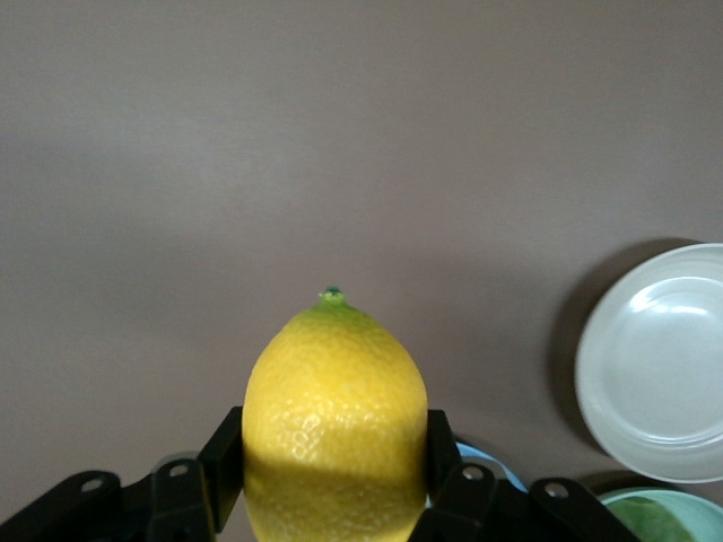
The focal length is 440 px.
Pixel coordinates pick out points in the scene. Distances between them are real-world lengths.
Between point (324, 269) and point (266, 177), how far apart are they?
0.087 m

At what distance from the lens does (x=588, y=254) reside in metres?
0.356

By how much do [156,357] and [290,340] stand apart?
0.283 meters

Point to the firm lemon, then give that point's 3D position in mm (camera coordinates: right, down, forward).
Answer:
(334, 419), at (-8, 39, 120)

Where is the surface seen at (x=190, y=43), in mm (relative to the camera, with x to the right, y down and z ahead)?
(-135, -180, 335)

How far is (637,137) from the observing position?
13.52 inches

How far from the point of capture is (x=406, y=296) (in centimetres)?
36.2

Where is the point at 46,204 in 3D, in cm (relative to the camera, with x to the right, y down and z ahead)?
(-25.9, -5.8, 35.3)

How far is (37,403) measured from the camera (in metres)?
0.376

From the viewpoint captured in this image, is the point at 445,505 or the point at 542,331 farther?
the point at 542,331

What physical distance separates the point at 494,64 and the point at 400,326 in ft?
0.721

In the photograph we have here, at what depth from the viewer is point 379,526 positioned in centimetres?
11.9

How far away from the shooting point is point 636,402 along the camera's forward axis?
1.178 ft

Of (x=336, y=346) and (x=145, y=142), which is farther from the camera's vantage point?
(x=145, y=142)

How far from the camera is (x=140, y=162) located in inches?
13.70

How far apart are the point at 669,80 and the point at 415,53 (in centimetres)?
19.9

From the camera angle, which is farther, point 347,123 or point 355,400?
point 347,123

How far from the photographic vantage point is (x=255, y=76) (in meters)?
0.339
